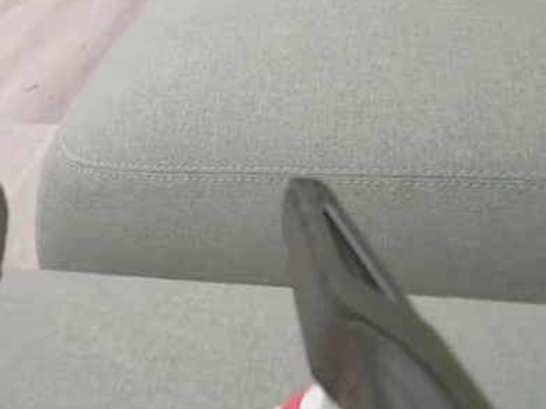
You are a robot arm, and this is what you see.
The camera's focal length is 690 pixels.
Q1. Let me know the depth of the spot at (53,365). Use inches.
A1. 11.9 in.

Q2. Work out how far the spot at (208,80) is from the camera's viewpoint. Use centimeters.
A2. 54.9 cm.

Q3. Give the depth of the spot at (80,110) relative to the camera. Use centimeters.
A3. 56.3 cm.

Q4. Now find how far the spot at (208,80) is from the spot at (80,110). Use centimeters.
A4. 11.4 cm.

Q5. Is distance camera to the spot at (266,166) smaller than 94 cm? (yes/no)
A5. Yes.

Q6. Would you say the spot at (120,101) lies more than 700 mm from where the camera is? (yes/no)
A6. No.

